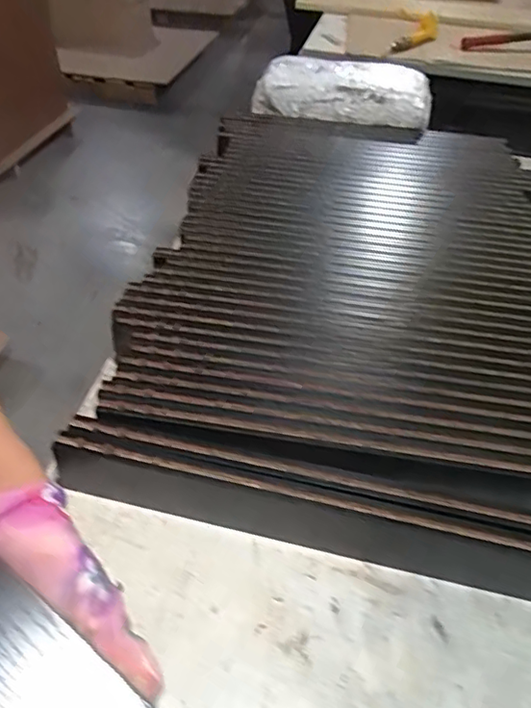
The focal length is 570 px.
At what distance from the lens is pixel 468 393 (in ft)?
1.49

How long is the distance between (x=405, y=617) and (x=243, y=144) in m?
0.62

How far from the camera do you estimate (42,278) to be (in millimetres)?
2306

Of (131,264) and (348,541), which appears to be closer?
(348,541)

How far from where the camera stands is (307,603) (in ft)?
1.23

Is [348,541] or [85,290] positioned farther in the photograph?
[85,290]

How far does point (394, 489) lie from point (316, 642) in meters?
0.11

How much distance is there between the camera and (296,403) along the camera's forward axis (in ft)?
1.43

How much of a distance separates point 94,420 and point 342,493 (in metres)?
0.18

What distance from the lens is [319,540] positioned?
0.39 metres

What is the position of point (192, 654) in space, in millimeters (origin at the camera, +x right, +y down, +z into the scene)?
(-45, 182, 343)

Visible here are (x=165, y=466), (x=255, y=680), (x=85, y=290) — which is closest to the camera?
(x=255, y=680)

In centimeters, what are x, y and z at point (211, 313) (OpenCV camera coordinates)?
(-4.9, -3.6, 50.2)

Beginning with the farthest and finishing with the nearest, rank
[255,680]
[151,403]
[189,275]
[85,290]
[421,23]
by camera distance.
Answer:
[85,290]
[421,23]
[189,275]
[151,403]
[255,680]

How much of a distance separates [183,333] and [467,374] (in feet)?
0.76

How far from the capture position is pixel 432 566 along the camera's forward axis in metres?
0.39

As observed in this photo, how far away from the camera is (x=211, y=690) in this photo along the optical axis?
1.082 ft

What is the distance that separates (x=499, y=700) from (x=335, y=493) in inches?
5.82

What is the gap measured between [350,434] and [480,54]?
53.35 inches

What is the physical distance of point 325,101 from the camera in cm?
84.4

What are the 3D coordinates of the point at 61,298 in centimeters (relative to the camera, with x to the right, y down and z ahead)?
(-84.3, -22.7, 227.2)

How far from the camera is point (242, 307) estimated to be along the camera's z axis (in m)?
0.52

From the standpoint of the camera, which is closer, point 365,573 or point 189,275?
point 365,573
